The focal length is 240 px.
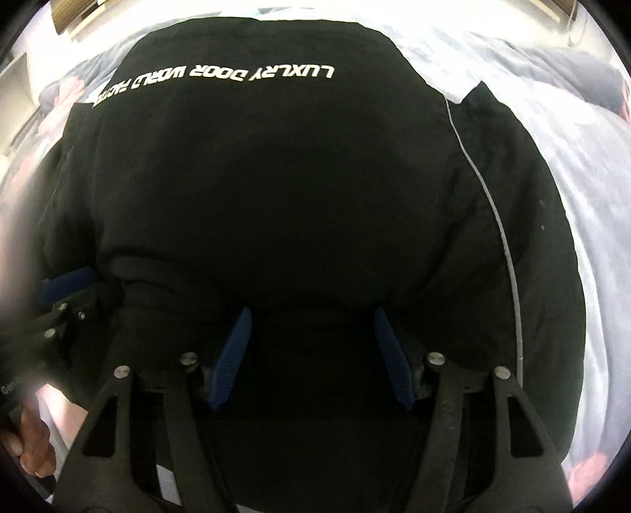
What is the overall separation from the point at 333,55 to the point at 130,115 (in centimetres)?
12.8

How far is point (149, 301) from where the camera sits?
106 millimetres

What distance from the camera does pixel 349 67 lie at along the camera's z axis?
4.29 inches

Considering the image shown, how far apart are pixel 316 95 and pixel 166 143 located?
0.081 meters

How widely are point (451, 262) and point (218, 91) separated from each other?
15.3 centimetres

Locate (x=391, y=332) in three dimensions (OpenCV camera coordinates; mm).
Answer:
(31, 32, 90)

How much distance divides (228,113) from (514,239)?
17.6cm

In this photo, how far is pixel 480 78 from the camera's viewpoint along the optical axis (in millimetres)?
220

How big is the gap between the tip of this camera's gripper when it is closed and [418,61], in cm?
36.1

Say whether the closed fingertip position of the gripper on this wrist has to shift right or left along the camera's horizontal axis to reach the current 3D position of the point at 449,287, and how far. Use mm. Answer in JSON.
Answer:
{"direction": "right", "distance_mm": 72}

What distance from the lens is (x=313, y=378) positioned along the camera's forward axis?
10.3 cm

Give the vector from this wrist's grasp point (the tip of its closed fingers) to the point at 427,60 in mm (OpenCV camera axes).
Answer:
(165, -316, 111)

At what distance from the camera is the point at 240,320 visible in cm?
9.7

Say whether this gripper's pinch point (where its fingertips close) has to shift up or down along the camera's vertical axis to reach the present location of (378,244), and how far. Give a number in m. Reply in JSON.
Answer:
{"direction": "up", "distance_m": 0.041}

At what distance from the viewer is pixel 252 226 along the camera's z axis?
4.06 inches

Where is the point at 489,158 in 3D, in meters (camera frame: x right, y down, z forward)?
(0.121, -0.065, 0.124)

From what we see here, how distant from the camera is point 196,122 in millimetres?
99

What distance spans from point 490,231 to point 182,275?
16.7cm

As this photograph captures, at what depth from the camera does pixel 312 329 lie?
113 mm

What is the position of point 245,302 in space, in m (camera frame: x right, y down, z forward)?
(-0.032, 0.024, 0.111)

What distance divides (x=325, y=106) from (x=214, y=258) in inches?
3.59

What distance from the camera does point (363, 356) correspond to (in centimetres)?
10.8
